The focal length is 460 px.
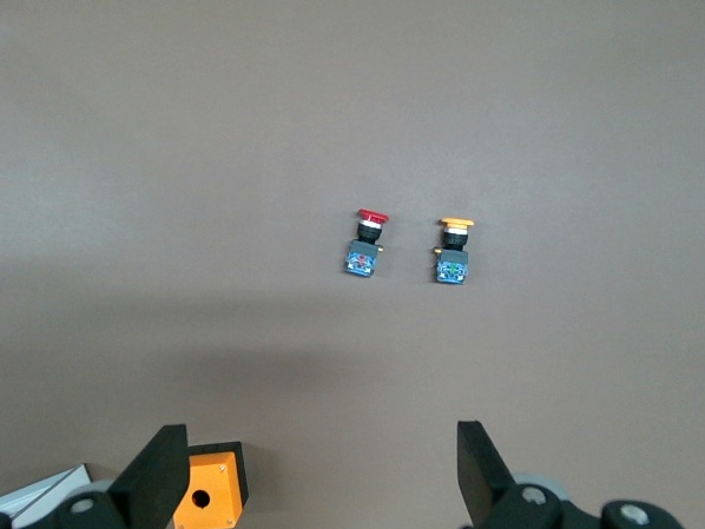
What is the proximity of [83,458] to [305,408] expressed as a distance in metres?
0.304

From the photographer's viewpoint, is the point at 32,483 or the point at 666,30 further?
the point at 32,483

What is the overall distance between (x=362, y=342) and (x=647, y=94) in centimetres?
45.6

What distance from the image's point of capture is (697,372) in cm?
55.3

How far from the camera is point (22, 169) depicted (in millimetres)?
581

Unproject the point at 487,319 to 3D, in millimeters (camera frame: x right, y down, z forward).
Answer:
(167, 68, 563)

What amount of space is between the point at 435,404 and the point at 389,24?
1.549 feet

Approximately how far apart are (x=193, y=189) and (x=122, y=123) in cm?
12.4

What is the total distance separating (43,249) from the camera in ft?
1.917

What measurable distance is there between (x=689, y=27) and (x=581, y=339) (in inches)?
15.43

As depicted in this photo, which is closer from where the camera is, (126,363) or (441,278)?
(441,278)

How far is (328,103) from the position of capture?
1.836 feet

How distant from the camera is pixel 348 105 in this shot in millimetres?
559

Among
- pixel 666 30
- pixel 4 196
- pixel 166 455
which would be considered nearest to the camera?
pixel 166 455

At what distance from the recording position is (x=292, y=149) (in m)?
0.564

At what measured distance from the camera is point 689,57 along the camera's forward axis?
1.762 feet

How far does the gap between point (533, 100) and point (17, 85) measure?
647 mm

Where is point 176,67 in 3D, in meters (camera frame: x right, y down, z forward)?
(-0.220, -0.246, 0.566)

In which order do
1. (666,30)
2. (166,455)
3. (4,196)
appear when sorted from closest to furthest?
1. (166,455)
2. (666,30)
3. (4,196)

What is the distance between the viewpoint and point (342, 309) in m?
0.571

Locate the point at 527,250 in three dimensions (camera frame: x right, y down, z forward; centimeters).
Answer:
(21.4, -1.7, 55.7)

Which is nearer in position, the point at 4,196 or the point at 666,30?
the point at 666,30

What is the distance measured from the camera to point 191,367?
0.582 meters
